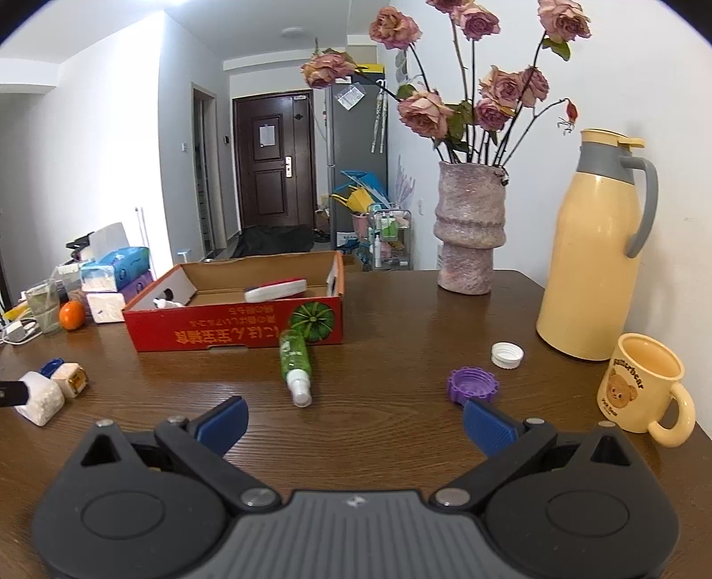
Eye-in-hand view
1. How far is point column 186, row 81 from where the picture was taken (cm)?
236.9
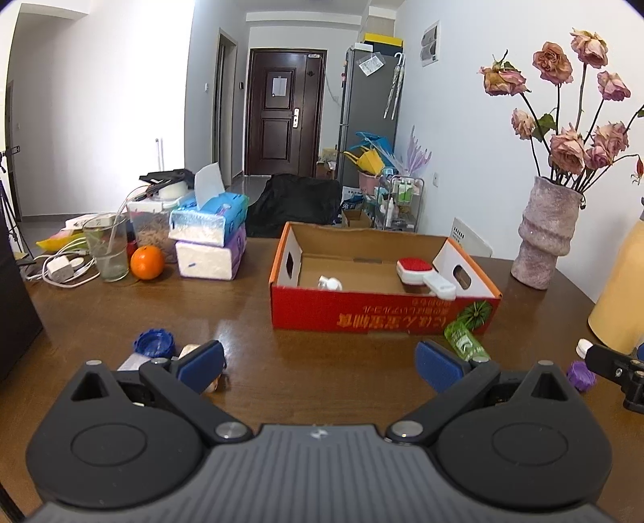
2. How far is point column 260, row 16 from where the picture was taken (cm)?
315.7
